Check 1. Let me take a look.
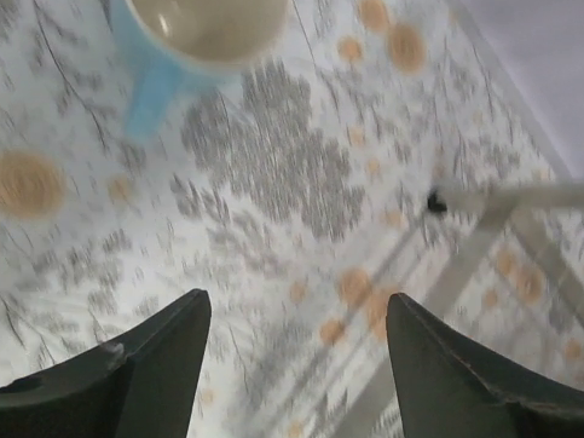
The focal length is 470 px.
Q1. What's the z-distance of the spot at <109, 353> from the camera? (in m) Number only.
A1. 0.094

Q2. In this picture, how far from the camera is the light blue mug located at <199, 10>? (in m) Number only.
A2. 0.318

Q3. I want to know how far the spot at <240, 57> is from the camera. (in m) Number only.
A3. 0.245

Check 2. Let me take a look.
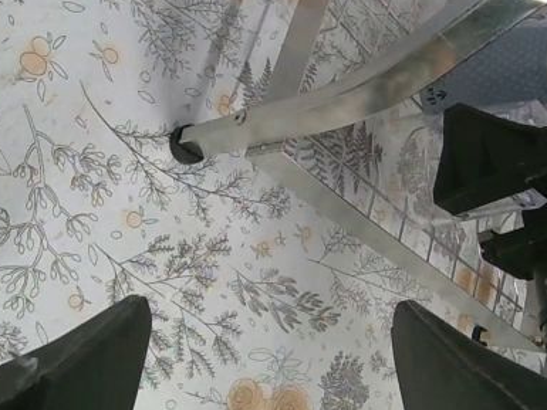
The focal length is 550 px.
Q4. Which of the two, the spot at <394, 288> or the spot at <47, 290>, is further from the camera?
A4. spot at <394, 288>

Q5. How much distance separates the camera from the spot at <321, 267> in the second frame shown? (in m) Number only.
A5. 0.405

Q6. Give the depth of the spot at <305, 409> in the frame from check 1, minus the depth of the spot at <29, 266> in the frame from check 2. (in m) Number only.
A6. 0.086

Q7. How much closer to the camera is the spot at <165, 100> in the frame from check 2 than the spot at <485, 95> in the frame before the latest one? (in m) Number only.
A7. 0.110

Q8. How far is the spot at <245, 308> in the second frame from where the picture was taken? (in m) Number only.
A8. 0.356

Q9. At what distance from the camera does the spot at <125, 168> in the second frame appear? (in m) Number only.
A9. 0.305

